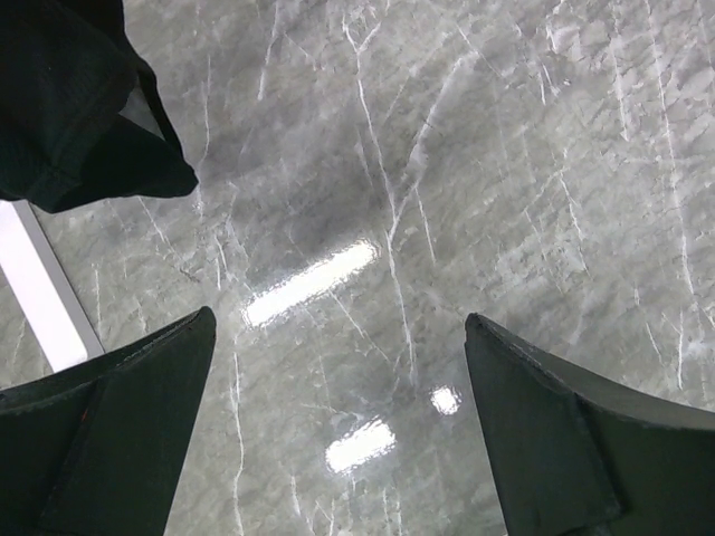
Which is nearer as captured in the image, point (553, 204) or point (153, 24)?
point (553, 204)

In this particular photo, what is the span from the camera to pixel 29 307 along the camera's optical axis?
0.33 meters

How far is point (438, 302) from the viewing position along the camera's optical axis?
1.035 ft

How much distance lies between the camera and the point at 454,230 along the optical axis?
0.32 m

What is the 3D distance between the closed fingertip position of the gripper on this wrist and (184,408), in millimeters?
54

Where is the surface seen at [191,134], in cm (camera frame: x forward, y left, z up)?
(34.2, 12.9, 10.7)

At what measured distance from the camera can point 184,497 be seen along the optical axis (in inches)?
12.70

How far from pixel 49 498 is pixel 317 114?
30.7 cm

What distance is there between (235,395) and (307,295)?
92 millimetres

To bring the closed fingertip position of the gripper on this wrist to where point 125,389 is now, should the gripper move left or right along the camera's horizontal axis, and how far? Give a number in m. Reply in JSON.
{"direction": "left", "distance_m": 0.044}

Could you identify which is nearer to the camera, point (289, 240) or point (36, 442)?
point (36, 442)

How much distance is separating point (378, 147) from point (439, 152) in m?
0.05

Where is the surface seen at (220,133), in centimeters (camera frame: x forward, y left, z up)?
(34.0, 10.6, 10.7)

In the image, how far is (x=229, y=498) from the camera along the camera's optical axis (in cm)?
31.9

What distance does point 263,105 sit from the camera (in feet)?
1.11

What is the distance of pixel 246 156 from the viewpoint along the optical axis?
33.7 centimetres

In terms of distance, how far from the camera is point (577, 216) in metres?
0.31

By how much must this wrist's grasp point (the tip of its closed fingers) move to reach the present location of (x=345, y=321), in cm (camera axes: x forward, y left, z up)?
(17.1, 0.2, -1.9)

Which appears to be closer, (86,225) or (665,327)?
(665,327)

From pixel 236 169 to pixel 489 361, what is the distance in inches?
10.67

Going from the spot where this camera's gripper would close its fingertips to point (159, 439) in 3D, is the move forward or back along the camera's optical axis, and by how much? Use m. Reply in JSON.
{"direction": "back", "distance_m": 0.040}

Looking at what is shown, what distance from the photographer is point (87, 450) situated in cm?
8.1

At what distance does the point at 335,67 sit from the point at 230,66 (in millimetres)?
84

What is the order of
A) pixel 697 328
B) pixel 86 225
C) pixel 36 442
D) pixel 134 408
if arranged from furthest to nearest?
pixel 86 225, pixel 697 328, pixel 134 408, pixel 36 442

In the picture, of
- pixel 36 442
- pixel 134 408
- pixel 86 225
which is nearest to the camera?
pixel 36 442

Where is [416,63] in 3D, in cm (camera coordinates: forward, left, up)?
(33.0, -4.6, 15.8)

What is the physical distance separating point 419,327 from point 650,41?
26.7 centimetres
